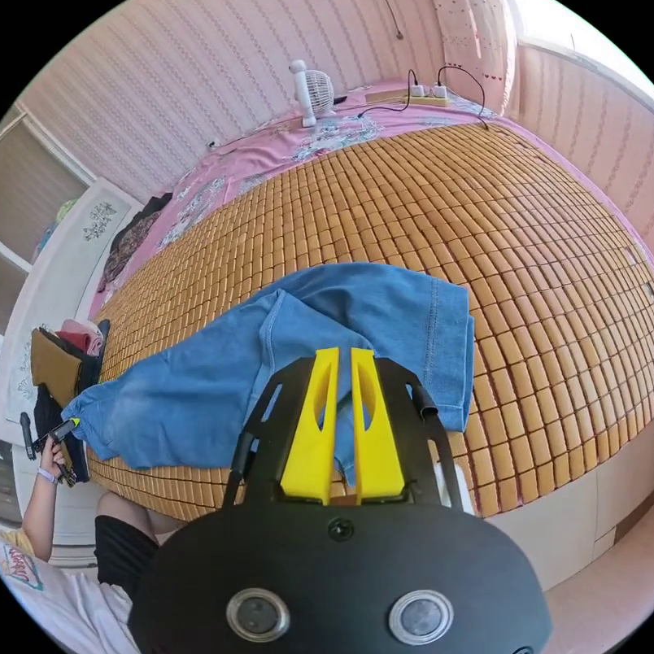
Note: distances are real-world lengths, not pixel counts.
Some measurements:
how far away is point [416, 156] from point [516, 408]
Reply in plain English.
Estimated: 61.0 centimeters.
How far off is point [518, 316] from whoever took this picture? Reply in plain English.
The camera is 24.3 centimeters from point [518, 316].
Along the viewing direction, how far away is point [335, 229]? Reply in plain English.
Looks like 43.7 centimeters.
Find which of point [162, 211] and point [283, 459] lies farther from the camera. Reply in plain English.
Point [162, 211] is further.
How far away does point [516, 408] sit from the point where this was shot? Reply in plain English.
It's about 20.2 centimeters away.
